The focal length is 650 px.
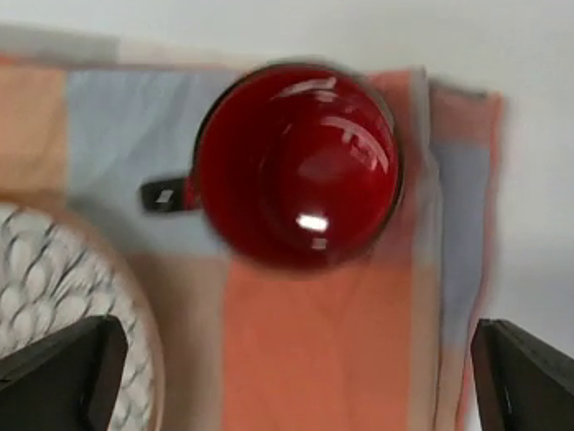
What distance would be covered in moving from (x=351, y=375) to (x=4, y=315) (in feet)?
0.662

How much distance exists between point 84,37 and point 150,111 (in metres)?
0.061

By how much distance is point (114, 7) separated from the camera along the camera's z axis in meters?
0.372

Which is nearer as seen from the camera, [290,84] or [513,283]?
[290,84]

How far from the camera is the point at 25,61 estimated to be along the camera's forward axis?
0.381 meters

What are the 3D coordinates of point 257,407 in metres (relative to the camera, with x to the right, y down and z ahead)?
(-0.016, 0.103, 0.343)

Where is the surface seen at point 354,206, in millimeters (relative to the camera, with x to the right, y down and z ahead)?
(35, -4, 332)

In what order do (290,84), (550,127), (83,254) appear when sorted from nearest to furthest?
(290,84) → (550,127) → (83,254)

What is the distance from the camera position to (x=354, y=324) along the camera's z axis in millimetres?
332

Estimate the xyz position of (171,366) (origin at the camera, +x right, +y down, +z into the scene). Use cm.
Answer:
(-6.3, 8.2, 35.2)

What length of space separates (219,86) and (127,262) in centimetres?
10.8

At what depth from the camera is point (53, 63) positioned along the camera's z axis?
1.237 feet

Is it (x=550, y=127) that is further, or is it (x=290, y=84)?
(x=550, y=127)

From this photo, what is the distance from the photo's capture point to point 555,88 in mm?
320

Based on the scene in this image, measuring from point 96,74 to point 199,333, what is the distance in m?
0.153

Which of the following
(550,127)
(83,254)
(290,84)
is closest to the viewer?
(290,84)

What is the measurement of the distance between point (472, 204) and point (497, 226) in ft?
0.057

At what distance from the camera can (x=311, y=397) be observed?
33.6 cm

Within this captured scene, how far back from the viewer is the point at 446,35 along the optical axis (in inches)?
13.09

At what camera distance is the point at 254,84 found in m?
0.271

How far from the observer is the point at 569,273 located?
12.43 inches

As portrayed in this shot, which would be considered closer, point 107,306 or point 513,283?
point 513,283

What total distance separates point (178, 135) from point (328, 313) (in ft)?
0.412
